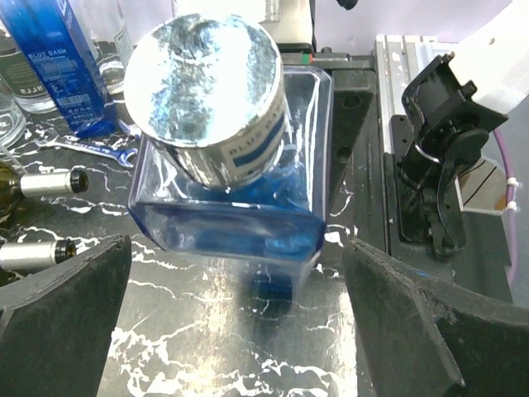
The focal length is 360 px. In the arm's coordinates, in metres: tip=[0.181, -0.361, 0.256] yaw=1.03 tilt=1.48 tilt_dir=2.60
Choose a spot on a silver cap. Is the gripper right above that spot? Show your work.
Silver cap: pixel (205, 80)
Where the gripper would land: (235, 244)
Gap right in the picture ≈ -0.002 m
Gap up in the picture ≈ -0.005 m (measured parallel to the ground, though from here the point appears above the landing spot)
Picture right, in the arm's axes = (cos(yaw), sin(yaw)) = (cos(1.03), sin(1.03)) = (0.515, 0.857)
Picture up, in the arm's axes = (-sin(yaw), cos(yaw)) = (-0.857, 0.515)
Move = gap right × picture right + gap up × picture up = -0.002 × (0.515, 0.857) + (-0.005) × (-0.857, 0.515) = (0.003, -0.004) m
Target = tip + move = (0.181, -0.361) + (0.003, -0.004) = (0.184, -0.365) m
Distance to move = √(0.003² + (-0.004)²) = 0.005 m
Lined up (within 0.02 m)? 0.005 < 0.02, so yes
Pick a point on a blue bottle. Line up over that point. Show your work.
Blue bottle: pixel (231, 113)
Where the gripper would land: (235, 244)
Gap right in the picture ≈ 0.004 m
Gap up in the picture ≈ -0.012 m (measured parallel to the ground, though from here the point appears above the landing spot)
Picture right, in the arm's axes = (cos(yaw), sin(yaw)) = (cos(1.03), sin(1.03)) = (0.515, 0.857)
Picture up, in the arm's axes = (-sin(yaw), cos(yaw)) = (-0.857, 0.515)
Move = gap right × picture right + gap up × picture up = 0.004 × (0.515, 0.857) + (-0.012) × (-0.857, 0.515) = (0.012, -0.003) m
Target = tip + move = (0.181, -0.361) + (0.012, -0.003) = (0.193, -0.364) m
Distance to move = √(0.012² + (-0.003)²) = 0.012 m
Lined up before the move (within 0.02 m)? 0.012 < 0.02, so yes
